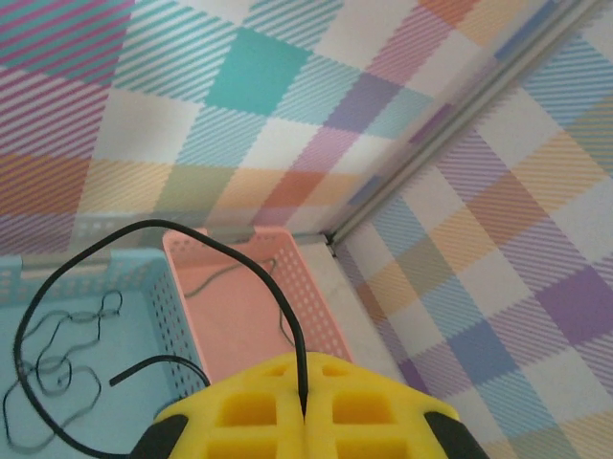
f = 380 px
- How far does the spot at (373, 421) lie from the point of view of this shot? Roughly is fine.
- Approximately 7 cm.
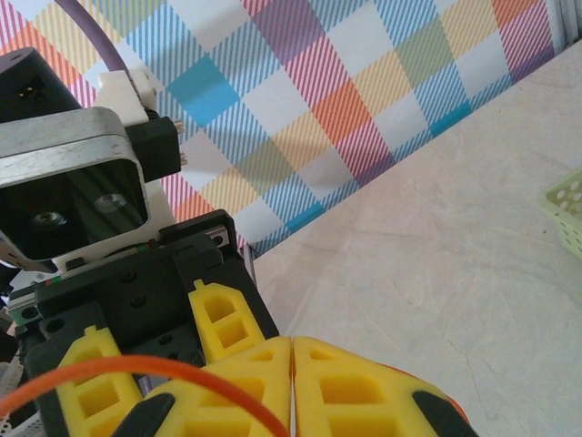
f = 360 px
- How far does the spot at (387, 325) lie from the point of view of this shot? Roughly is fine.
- Approximately 45 cm.
